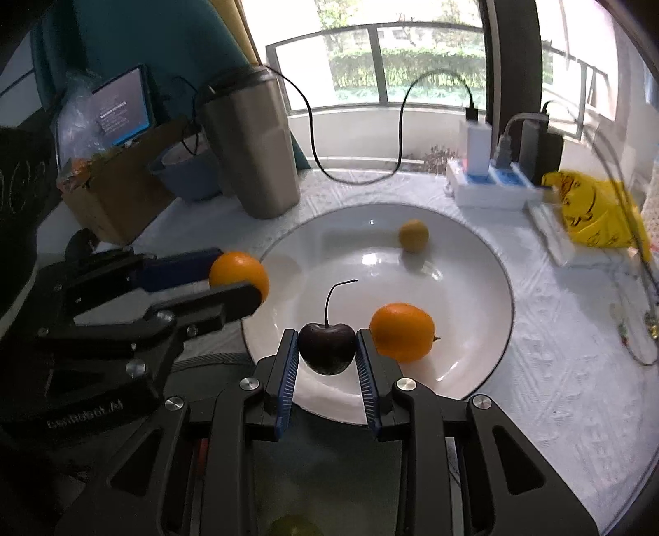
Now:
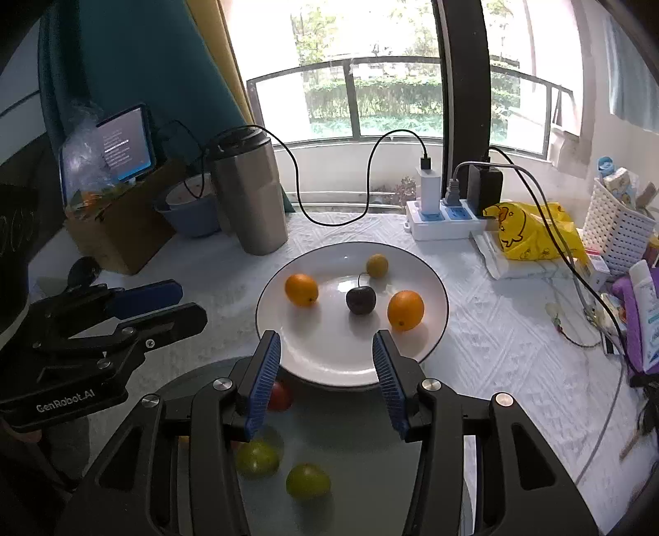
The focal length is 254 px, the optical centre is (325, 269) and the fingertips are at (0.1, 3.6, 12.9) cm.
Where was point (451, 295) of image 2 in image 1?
[512, 282]
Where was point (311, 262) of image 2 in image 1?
[328, 226]
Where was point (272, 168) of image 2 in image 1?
[278, 110]
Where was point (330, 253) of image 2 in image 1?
[352, 216]
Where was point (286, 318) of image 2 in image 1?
[295, 296]
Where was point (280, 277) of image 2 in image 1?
[287, 243]
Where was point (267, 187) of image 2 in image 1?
[272, 134]
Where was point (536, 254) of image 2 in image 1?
[604, 240]
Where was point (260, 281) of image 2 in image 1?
[262, 248]
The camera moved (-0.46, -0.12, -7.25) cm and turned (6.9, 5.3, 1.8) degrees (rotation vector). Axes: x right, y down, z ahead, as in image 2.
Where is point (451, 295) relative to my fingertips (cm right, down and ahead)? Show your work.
In image 1: (512, 282)
Lens distortion: too large to triangulate
Estimated depth ≈ 24.7 cm
Right of the camera ≈ 13.4 cm
Down from the camera ≈ 2.8 cm
Offset = (right, down, depth) − fingertips = (13.4, 2.8, 24.7) − (0.1, 3.6, 12.9) = (13.3, -0.8, 11.8) cm
Between the fingers? no
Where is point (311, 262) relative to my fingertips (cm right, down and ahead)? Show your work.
In image 1: (328, 226)
Lens distortion: small
With the camera's turn undone = (328, 226) rotated by (-6.9, -5.3, -1.8) degrees = (304, 257)
Shift in x = 304 − 311 = -7 px, too small to triangulate
Estimated depth ≈ 29.0 cm
Right of the camera = (x − centre x) × depth ÷ focal length = (311 − 325) × 29.0 ÷ 254 = -1.6 cm
Down from the camera = (y − centre y) × depth ÷ focal length = (262 − 269) × 29.0 ÷ 254 = -0.8 cm
Offset = (right, down, depth) − fingertips = (-1.6, -0.8, 29.0) − (0.1, 3.6, 12.9) = (-1.7, -4.4, 16.1) cm
Between the fingers? no
